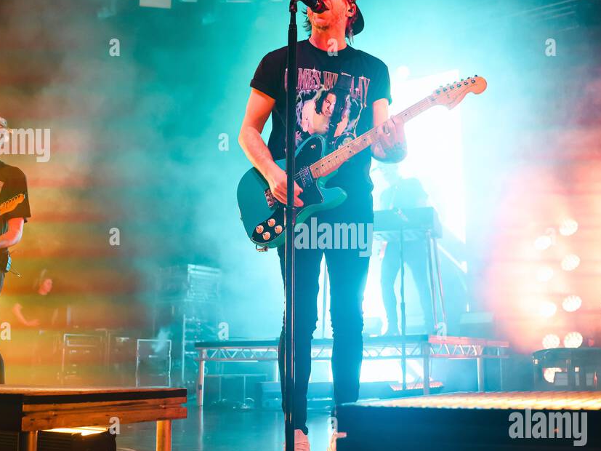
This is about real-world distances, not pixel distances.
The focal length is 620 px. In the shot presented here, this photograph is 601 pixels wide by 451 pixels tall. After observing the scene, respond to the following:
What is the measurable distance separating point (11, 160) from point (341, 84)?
7.78m

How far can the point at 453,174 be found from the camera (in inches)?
363

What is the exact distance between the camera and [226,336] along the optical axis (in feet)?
28.4

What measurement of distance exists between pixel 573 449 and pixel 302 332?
1270 millimetres

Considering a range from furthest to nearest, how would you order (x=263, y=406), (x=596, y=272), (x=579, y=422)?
(x=596, y=272)
(x=263, y=406)
(x=579, y=422)

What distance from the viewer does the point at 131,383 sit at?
7.91 m

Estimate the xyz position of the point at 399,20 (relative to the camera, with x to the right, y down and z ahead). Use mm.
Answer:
(1506, -3091, 9590)

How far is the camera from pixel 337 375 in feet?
7.46

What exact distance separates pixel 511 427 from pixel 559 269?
8020 mm

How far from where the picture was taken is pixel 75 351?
784cm

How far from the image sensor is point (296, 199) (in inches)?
86.2

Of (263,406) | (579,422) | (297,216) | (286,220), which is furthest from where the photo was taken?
(263,406)

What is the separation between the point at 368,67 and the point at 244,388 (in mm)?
5401

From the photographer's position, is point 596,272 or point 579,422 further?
point 596,272

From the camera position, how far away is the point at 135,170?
907cm

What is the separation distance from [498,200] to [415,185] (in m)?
2.07

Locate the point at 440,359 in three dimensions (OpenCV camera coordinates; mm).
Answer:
(1913, 1827, 8272)

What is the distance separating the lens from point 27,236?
8.82 meters

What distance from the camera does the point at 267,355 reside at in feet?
25.5

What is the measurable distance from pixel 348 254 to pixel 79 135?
7.50 m

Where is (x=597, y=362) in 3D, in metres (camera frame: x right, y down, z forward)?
(3.45, 1.59, 6.96)

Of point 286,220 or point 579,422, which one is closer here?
point 579,422
